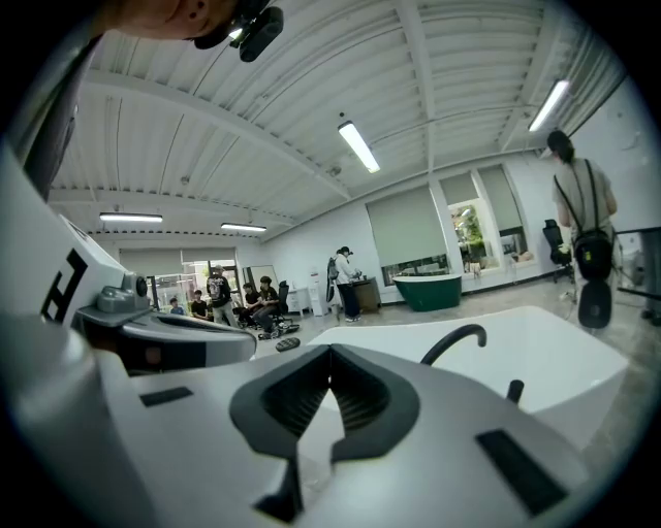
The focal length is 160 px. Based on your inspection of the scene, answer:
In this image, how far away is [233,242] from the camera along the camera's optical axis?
4.61 meters

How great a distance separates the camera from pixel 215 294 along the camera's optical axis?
105.54 inches

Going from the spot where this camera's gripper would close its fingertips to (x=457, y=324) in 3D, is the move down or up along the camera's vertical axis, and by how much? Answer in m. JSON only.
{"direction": "down", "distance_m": 0.297}

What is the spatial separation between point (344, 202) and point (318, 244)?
1374mm

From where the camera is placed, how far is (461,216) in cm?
267.1

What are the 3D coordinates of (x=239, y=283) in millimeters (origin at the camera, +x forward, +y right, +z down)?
(4716, -3083, 558)

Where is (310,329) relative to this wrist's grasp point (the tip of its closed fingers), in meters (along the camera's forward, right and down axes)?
(2.860, -0.424, 1.210)

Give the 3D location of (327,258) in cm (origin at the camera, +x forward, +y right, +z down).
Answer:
(425.8, -11.2, -21.9)

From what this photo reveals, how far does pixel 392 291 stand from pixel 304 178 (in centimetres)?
307.1

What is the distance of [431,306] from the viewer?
2.46 m

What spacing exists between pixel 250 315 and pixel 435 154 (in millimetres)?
5615

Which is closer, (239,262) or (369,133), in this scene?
(369,133)

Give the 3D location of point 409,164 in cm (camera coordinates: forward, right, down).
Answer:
(272.8, 162.3, -214.0)

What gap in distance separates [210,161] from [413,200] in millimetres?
3887

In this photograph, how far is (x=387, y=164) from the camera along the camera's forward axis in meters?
2.67

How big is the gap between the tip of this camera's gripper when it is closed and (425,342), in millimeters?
964

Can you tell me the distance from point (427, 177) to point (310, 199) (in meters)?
2.76

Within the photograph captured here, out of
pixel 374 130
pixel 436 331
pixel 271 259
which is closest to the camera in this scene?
pixel 436 331

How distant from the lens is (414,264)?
3.32 m

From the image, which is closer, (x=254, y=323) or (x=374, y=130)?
(x=374, y=130)

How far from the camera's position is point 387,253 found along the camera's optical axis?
3.56 m

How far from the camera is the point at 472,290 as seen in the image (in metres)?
2.54

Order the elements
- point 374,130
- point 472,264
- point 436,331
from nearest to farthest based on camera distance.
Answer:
point 436,331 → point 374,130 → point 472,264

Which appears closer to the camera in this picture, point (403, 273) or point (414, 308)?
point (414, 308)

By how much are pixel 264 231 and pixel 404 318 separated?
484.4 cm

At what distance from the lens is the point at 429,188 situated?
9.724ft

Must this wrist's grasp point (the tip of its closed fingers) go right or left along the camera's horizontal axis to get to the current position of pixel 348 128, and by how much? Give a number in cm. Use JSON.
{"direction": "right", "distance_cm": 19.1}
